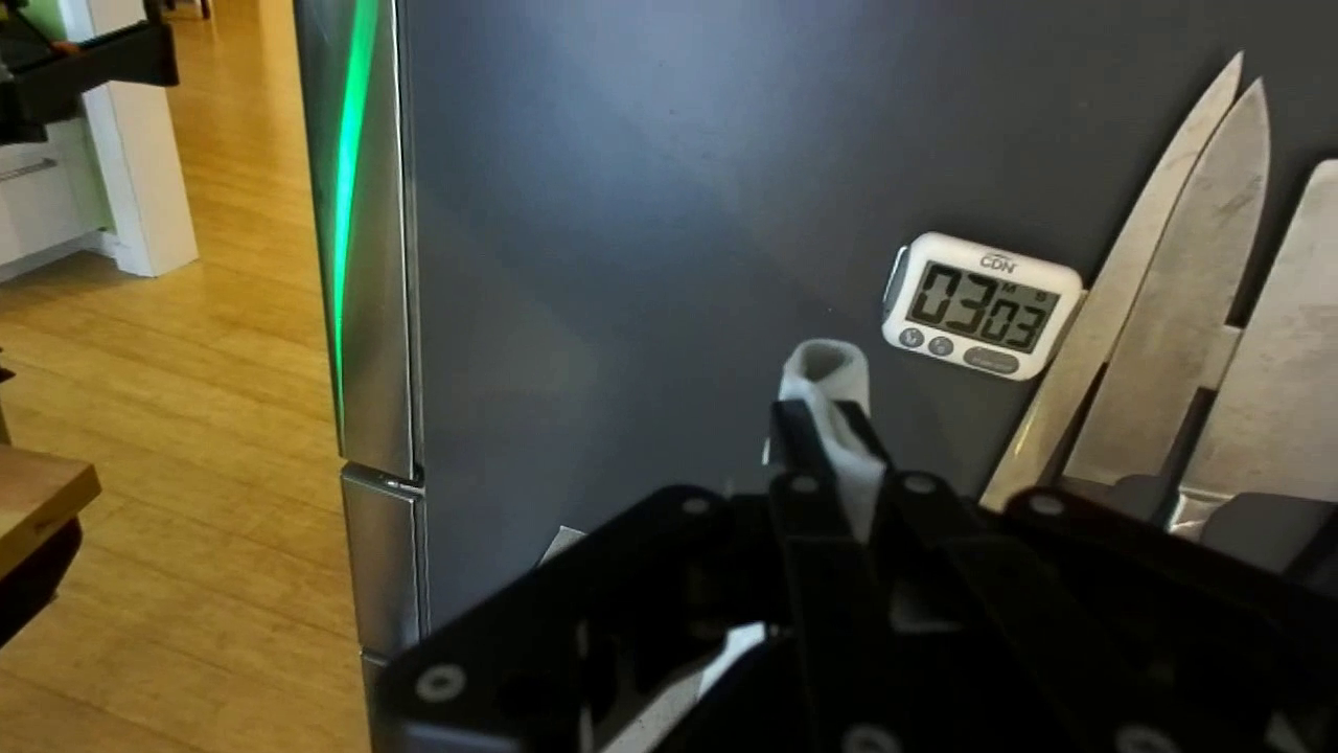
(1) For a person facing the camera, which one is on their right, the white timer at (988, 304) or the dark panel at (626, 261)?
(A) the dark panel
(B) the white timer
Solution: A
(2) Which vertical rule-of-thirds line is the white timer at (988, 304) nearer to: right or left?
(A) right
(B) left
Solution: A
